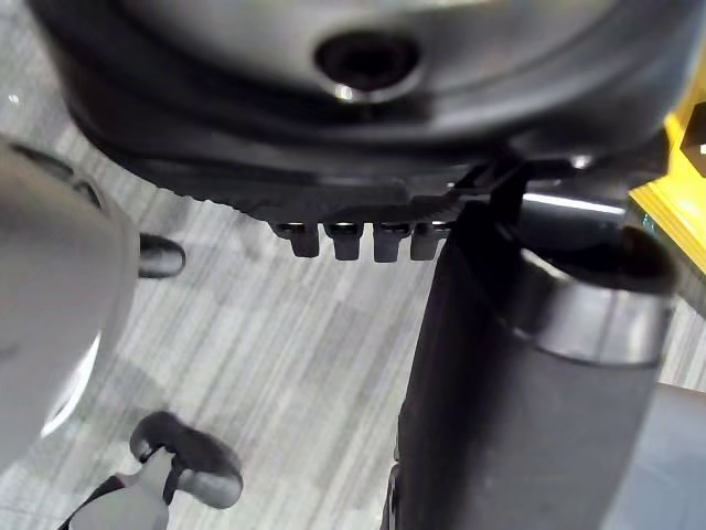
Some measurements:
(1) What is the depth value of the spot at [111, 437]?
Solution: roughly 56.5 centimeters
(2) Judge whether the spot at [541, 191] lies more than 9 centimeters away from the camera. True or false?
Solution: false
(3) Checking: how far is the spot at [139, 168] from the spot at [222, 131]?
Solution: roughly 2.1 centimeters
(4) For this image, determine the depth of the spot at [359, 345].
Solution: roughly 69.6 centimeters
